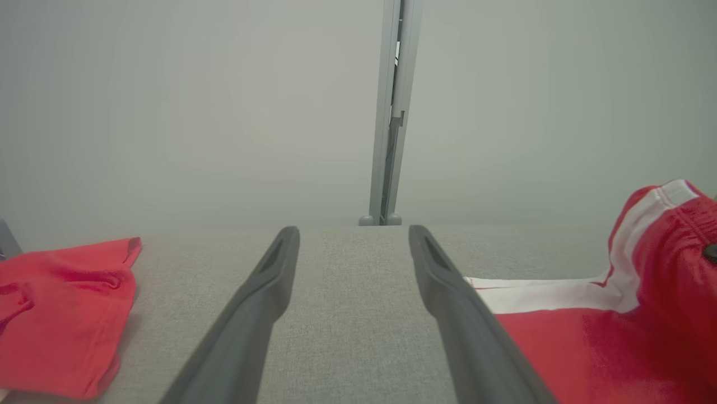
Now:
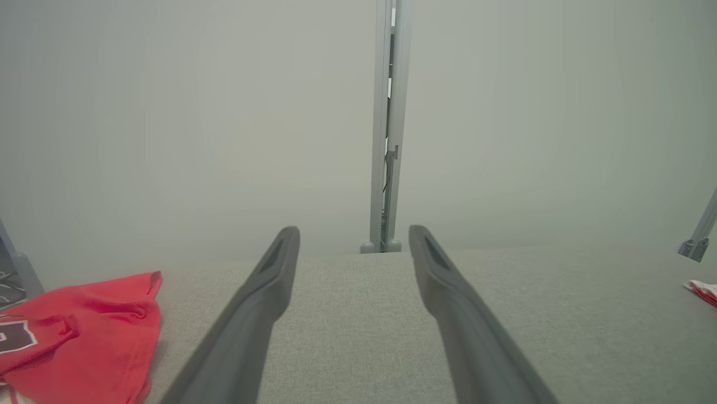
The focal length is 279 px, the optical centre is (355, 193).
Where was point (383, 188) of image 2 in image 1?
[385, 159]
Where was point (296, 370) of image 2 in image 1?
[288, 350]
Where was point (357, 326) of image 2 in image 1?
[357, 303]
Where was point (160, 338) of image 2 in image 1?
[133, 311]
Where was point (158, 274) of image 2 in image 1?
[137, 240]
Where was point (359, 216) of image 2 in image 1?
[359, 188]
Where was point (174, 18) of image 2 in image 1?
out of view
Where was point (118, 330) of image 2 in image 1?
[83, 301]
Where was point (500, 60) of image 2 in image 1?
[520, 21]
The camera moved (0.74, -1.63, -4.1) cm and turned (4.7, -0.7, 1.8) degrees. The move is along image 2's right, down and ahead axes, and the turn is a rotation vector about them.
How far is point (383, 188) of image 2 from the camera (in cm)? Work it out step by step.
Same point in image 1: (385, 159)
Lens distortion: small
Without the rotation = (385, 159) rotated by (-4.7, 0.7, -1.8) degrees = (388, 181)
Shift in y = 181 - 188 = -7 px, too small to triangulate
Depth by eye ≈ 70.8 cm
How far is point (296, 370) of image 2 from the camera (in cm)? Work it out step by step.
Same point in image 1: (288, 350)
Lens distortion: small
Without the rotation = (288, 350) rotated by (-4.7, 0.7, -1.8) degrees = (294, 383)
Shift in y = 383 - 370 = 13 px
Pixels from centre = 383 - 193 = 190 px
Depth = (focal length × move down - pixels from centre × move ahead) / shift = (279 × (-1.63) - 190 × (-4.1)) / 13 = (-454.77 - (-779)) / 13 = 324.23 / 13 = 24.9 cm
